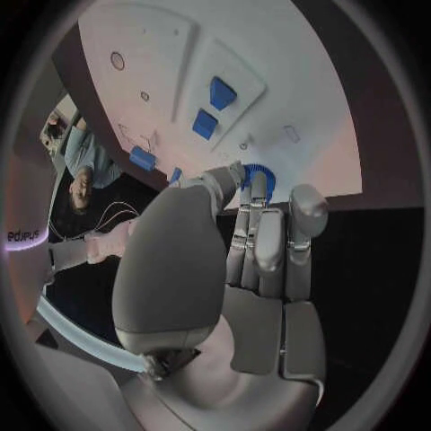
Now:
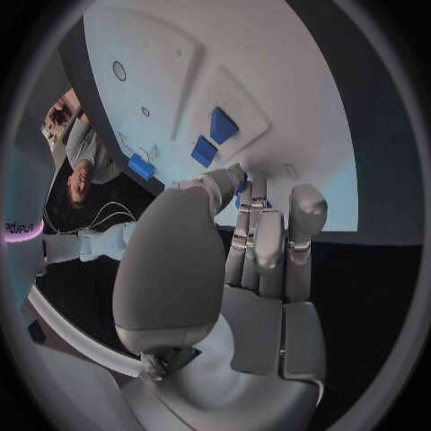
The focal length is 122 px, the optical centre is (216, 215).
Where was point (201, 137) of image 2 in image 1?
[201, 110]
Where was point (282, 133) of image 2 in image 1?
[278, 94]
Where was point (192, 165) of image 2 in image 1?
[194, 144]
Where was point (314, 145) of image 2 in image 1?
[310, 102]
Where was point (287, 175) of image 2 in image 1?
[287, 137]
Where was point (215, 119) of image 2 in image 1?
[213, 89]
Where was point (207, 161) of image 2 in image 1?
[208, 132]
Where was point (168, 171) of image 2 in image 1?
[169, 155]
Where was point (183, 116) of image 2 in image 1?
[182, 93]
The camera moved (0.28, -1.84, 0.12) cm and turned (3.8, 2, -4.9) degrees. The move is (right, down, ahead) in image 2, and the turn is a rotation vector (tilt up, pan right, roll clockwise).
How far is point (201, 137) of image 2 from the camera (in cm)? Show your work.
Same point in image 1: (201, 110)
Lens distortion: too large to triangulate
Depth ≈ 11.2 cm
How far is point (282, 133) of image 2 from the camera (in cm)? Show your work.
Same point in image 1: (278, 94)
Lens distortion: too large to triangulate
Depth ≈ 8.1 cm
